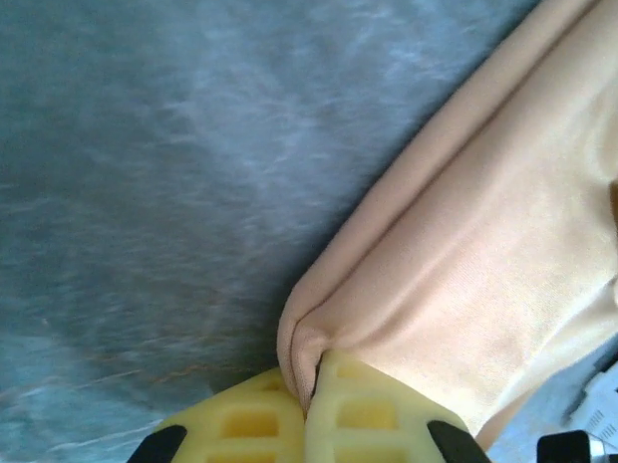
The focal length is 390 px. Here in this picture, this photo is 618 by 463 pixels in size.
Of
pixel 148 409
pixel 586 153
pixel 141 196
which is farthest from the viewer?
pixel 586 153

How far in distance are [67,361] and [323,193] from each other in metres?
0.052

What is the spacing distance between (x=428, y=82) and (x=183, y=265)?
0.055 metres

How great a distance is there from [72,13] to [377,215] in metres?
0.061

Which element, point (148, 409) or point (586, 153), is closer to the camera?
point (148, 409)

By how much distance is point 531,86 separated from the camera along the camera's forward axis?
0.292 ft

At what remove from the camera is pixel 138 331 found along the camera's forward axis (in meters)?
0.068

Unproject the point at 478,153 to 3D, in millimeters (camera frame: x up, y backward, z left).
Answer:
(18, -89, -38)

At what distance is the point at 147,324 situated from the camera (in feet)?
0.223

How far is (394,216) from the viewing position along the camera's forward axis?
0.085 metres

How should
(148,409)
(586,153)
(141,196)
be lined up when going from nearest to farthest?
(141,196)
(148,409)
(586,153)

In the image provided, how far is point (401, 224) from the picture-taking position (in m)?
0.087

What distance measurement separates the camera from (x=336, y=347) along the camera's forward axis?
0.289 ft

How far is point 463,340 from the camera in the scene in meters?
0.122

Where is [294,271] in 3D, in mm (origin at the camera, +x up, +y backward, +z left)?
(-8, -81, 3)

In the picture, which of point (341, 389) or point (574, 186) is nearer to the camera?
point (341, 389)

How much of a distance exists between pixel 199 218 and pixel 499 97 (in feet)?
0.226

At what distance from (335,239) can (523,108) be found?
5.3 cm

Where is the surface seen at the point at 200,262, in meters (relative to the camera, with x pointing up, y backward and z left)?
(-0.005, -0.067, 0.019)

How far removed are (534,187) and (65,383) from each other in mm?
121

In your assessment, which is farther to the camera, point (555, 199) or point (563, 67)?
point (555, 199)

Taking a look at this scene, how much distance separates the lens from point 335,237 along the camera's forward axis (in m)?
0.082

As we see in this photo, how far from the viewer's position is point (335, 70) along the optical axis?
0.200ft
